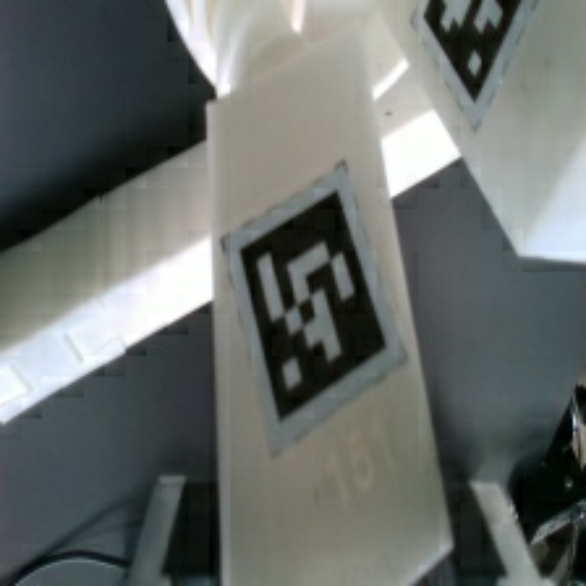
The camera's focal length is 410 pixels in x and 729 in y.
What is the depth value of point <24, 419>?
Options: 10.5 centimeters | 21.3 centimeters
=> 21.3 centimeters
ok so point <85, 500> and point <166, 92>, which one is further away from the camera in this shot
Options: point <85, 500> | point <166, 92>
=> point <85, 500>
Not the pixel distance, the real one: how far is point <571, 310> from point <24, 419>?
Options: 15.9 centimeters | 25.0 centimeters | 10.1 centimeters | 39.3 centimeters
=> 39.3 centimeters
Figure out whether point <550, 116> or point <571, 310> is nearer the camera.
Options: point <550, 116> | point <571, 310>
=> point <550, 116>
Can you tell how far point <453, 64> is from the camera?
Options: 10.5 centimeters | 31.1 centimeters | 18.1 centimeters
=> 10.5 centimeters
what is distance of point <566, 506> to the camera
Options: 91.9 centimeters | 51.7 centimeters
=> 51.7 centimeters
